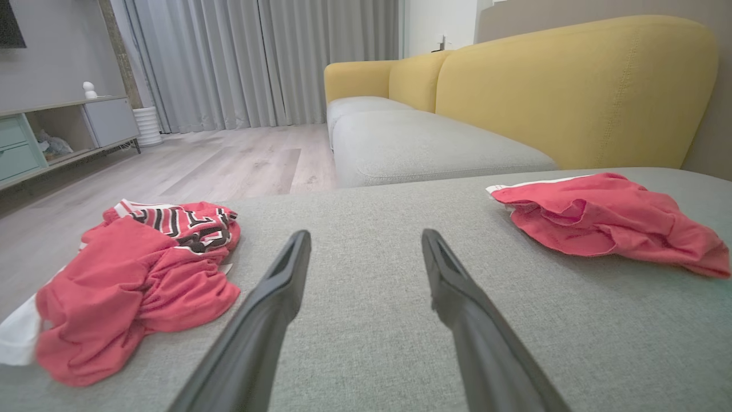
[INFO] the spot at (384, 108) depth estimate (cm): 167.6
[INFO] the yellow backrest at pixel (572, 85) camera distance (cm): 71.7
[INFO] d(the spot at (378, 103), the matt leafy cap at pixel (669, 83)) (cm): not in view
